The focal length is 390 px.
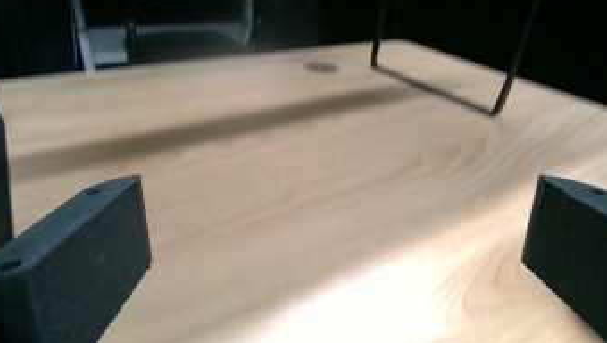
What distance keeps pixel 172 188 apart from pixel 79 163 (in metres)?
0.068

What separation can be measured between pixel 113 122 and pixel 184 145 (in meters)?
0.067

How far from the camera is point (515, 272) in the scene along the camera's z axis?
0.209 m

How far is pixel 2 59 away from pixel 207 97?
1.801 m

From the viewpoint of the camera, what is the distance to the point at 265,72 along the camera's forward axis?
44.1cm

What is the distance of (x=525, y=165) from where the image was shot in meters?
0.314

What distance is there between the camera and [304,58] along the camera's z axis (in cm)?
50.5

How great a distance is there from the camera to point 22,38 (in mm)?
1602

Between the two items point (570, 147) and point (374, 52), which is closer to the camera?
point (570, 147)

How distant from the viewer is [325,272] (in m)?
0.193

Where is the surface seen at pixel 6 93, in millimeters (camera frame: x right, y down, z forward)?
(-254, -66, 320)

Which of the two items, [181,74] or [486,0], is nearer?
[181,74]

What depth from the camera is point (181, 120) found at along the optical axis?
316 mm

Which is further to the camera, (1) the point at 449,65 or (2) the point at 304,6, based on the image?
(2) the point at 304,6

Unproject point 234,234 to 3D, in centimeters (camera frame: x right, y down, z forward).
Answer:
(-3.7, 3.4, 20.9)

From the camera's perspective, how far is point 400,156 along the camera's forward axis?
0.997 ft

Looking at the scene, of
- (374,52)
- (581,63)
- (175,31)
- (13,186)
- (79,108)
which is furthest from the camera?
(175,31)

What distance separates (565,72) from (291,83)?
102.9 centimetres

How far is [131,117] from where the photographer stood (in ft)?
1.017

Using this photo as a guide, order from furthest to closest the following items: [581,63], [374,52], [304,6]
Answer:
1. [304,6]
2. [581,63]
3. [374,52]

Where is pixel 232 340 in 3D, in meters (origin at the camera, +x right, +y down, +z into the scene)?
(-0.029, 0.068, 0.156)

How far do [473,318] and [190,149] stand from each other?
20.7 centimetres

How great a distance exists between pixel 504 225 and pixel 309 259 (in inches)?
5.08
